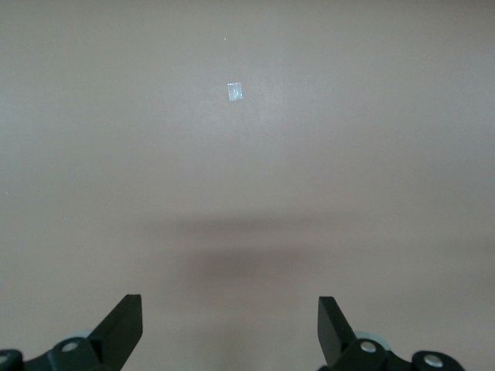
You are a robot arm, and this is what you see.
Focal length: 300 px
**To point my fingers straight at the small pale scrap, up or down in my image? Use a full sentence.**
In my own camera frame, to point at the small pale scrap I have to go up.

**What is the forward (approach-axis) distance from the jaw tips to the small pale scrap? Use a full sentence.**
The small pale scrap lies ahead of the gripper tips, along the gripper axis, by 39.5 cm.

